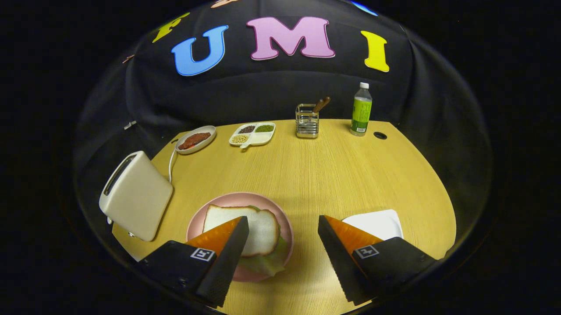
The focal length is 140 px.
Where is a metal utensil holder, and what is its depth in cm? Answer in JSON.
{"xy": [307, 121], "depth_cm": 43.7}
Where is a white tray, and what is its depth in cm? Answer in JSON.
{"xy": [378, 222], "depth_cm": 20.0}
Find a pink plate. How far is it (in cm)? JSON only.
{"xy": [228, 202], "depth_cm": 26.6}
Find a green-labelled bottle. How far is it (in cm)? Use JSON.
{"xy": [361, 110], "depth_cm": 38.5}
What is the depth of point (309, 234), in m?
0.215
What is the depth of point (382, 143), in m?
0.409
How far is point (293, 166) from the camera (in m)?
0.358
